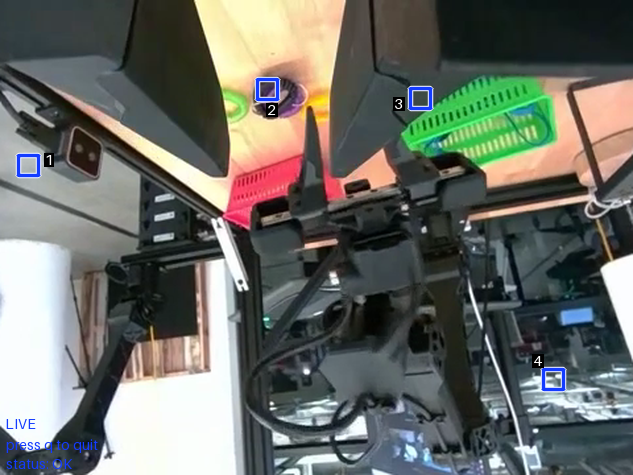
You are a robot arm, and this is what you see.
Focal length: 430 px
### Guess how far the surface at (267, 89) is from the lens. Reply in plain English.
Looks like 0.44 m.

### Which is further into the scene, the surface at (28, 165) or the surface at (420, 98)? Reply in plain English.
The surface at (28, 165) is farther.

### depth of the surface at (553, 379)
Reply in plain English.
Estimated at 3.34 m.

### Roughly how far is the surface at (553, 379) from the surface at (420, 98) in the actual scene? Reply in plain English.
3.94 m or so.

